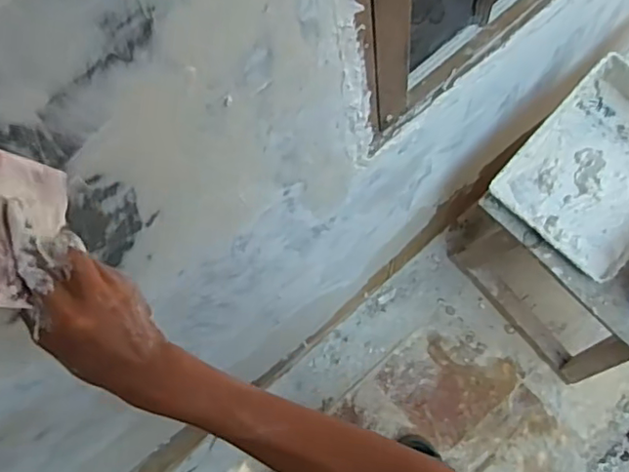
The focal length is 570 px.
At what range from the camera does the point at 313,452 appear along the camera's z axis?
0.409 m

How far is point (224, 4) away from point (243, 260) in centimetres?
42.6

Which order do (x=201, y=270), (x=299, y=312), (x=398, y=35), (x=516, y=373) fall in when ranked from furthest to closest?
(x=516, y=373), (x=299, y=312), (x=201, y=270), (x=398, y=35)

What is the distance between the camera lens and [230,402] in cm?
42.5

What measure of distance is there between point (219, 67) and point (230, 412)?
0.912ft

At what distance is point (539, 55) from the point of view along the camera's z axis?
3.450 feet

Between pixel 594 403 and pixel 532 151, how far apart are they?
0.777m

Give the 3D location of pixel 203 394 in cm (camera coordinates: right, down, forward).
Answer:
(-8.0, 11.7, 42.5)

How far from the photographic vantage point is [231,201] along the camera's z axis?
681 millimetres

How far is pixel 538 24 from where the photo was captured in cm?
94.2

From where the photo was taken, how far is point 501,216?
3.497 feet

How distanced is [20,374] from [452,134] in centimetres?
76.4

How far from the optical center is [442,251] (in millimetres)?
1587

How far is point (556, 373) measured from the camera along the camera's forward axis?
4.752 ft

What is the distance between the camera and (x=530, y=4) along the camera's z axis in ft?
2.836

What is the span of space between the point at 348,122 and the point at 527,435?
1.096 metres

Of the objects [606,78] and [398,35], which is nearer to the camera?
[398,35]

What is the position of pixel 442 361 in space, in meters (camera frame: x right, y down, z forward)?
(0.351, 0.343, 1.512)

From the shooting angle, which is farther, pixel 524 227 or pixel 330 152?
pixel 524 227

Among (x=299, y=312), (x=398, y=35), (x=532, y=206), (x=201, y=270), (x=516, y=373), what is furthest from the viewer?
(x=516, y=373)

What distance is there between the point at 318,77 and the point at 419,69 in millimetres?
234

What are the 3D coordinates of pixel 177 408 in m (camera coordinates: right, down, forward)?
(-0.098, 0.126, 0.424)

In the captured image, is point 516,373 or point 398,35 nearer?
point 398,35
